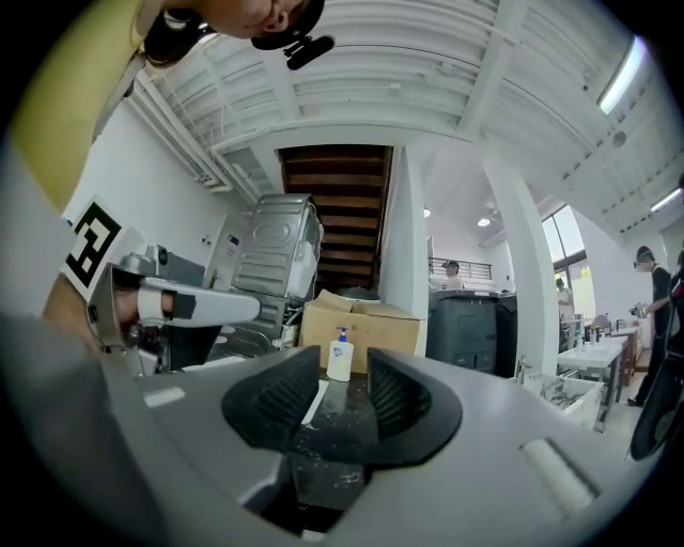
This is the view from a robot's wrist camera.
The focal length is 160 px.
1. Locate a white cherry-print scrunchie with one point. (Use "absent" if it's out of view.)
absent
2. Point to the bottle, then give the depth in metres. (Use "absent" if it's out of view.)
341,357, 0.6 metres
